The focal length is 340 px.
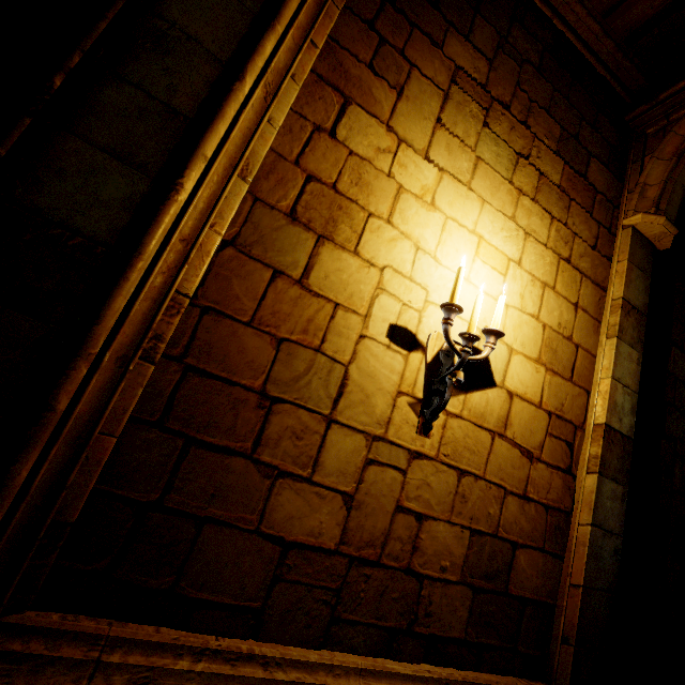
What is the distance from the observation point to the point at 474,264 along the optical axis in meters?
2.32

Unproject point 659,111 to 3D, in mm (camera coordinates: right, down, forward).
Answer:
(2964, -2154, 3199)

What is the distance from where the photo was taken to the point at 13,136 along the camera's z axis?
1.19 meters

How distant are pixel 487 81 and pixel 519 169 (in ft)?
2.33

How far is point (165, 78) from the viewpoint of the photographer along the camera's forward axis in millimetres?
1449

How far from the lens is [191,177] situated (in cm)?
142

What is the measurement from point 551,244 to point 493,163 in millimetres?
772

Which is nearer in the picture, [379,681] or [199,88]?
[199,88]

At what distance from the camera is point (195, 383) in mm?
1545

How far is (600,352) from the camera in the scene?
272 centimetres

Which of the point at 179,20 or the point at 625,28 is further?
the point at 625,28

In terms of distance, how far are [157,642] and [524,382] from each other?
2.42m

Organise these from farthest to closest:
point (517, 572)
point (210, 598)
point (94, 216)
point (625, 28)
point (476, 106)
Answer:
point (625, 28)
point (476, 106)
point (517, 572)
point (210, 598)
point (94, 216)

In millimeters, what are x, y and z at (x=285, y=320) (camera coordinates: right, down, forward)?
(-294, -113, 1761)

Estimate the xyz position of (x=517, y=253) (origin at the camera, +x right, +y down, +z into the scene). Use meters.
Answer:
(1.28, -0.65, 2.51)

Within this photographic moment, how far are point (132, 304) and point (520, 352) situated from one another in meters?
2.34

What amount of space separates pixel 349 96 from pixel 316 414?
1.90 metres

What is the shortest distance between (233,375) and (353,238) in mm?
1013

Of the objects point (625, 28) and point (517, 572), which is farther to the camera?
point (625, 28)

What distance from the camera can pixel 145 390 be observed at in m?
1.47

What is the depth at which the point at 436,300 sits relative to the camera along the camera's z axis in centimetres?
215

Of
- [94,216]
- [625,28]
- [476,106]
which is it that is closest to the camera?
[94,216]

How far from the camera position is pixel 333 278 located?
6.18ft
